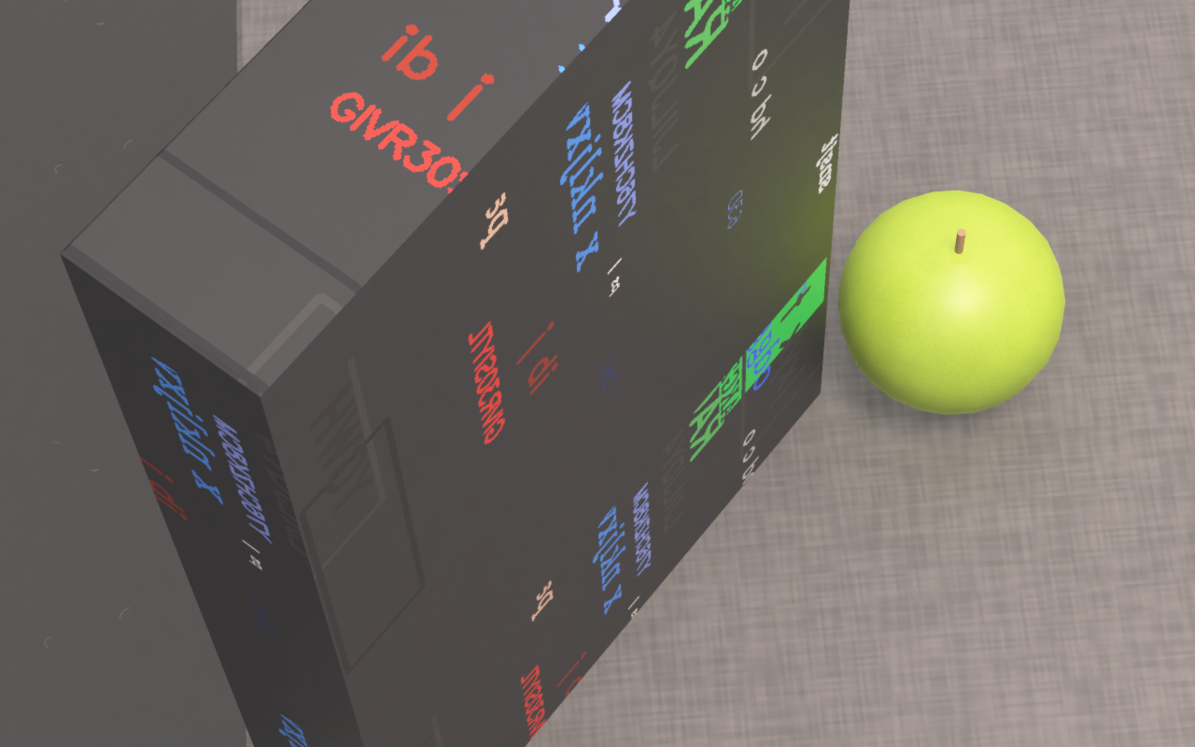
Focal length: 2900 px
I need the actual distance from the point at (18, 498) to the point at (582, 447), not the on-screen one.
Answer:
~98.5 cm
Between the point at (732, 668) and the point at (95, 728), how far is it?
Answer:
It comes to 81.3 cm.
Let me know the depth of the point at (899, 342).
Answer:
83.0 cm, roughly.
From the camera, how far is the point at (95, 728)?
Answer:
That's 157.9 cm.
